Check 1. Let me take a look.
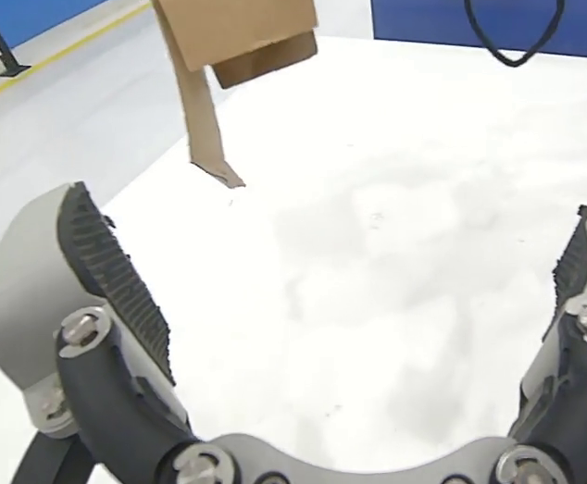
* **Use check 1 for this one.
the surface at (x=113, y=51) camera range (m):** 2.827
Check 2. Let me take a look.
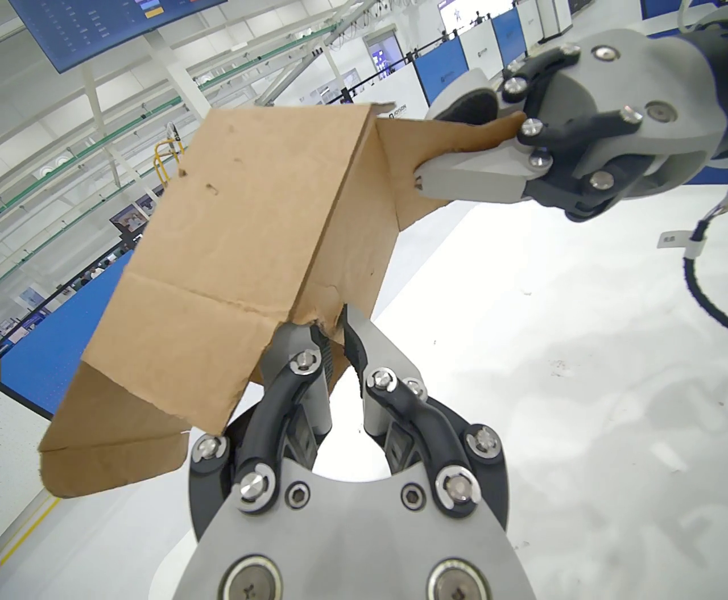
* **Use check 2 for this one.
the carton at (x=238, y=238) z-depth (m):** 0.096
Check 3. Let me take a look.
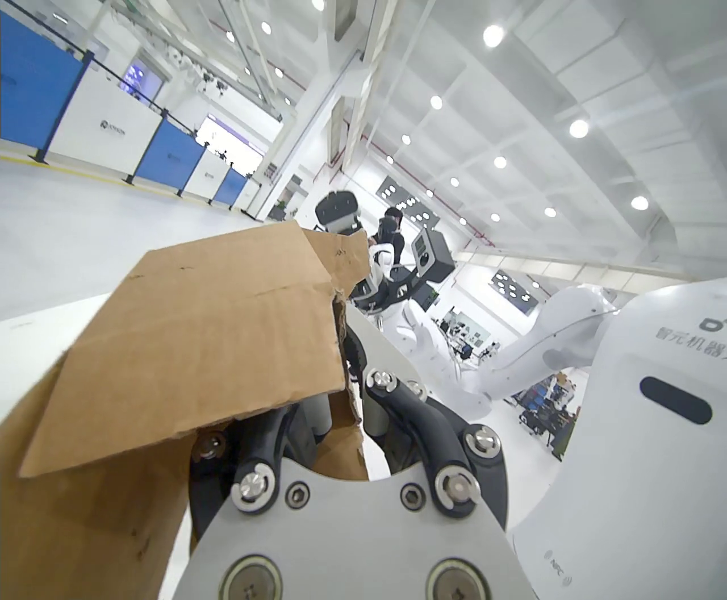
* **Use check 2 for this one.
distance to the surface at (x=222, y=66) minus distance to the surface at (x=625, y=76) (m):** 3.807
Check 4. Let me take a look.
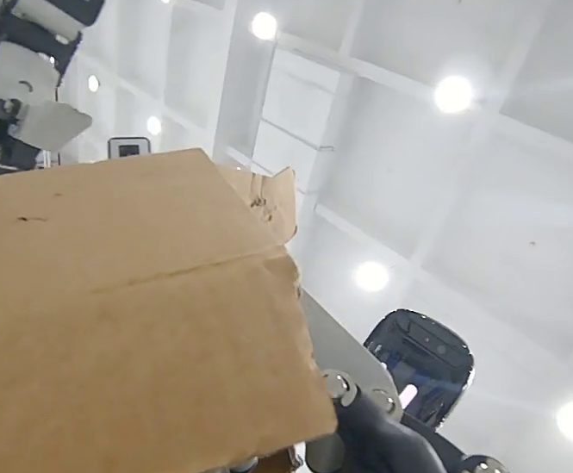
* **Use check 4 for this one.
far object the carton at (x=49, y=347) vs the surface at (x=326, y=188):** surface at (x=326, y=188)
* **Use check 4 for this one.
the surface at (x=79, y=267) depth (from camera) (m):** 0.077
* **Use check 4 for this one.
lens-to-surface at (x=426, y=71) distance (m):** 5.091
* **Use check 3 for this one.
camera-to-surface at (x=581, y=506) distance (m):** 0.289
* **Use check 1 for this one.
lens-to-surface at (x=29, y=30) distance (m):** 2.894
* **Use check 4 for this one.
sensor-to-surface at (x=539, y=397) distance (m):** 4.840
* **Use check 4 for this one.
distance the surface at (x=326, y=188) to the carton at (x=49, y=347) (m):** 6.295
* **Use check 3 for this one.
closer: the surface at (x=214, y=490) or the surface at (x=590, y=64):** surface at (x=214, y=490)
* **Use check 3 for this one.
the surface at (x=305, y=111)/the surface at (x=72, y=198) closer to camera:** surface at (x=72, y=198)
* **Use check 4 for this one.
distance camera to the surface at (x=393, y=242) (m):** 5.770
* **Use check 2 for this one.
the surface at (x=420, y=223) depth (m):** 2.319
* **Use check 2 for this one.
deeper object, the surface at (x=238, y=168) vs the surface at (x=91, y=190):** surface at (x=91, y=190)
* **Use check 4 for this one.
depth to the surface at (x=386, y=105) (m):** 5.448
